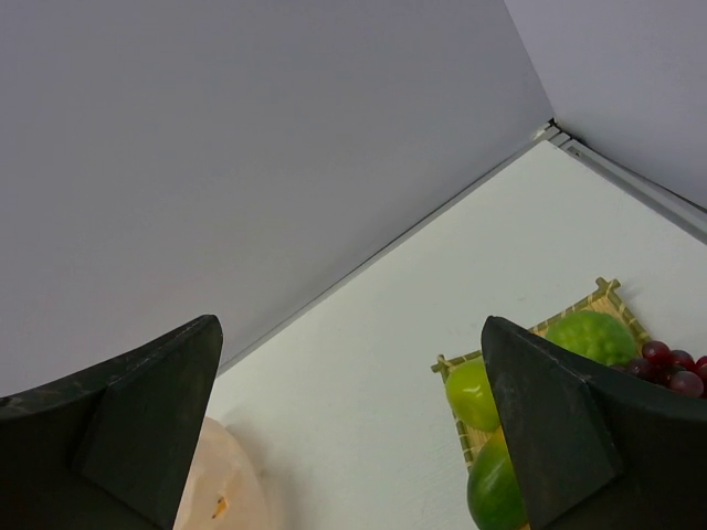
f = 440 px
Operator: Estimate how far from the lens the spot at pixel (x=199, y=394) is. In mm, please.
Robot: 130 mm
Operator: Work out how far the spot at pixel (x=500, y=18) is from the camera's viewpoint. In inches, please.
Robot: 22.9 in
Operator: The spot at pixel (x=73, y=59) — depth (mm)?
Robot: 516 mm
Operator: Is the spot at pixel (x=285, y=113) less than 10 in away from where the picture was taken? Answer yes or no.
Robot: no
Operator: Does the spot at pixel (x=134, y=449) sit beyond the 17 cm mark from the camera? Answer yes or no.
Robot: no
